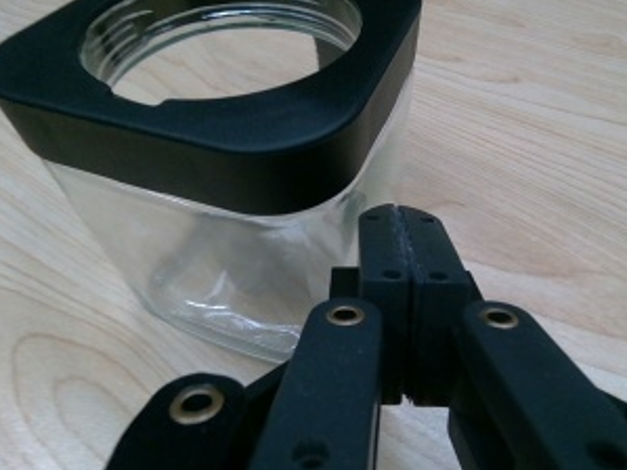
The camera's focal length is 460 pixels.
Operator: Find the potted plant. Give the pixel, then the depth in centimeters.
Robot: I can't see the potted plant here.
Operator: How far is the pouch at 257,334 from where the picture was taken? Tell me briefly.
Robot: This photo doesn't show any pouch.
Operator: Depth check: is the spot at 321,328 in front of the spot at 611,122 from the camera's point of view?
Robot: yes
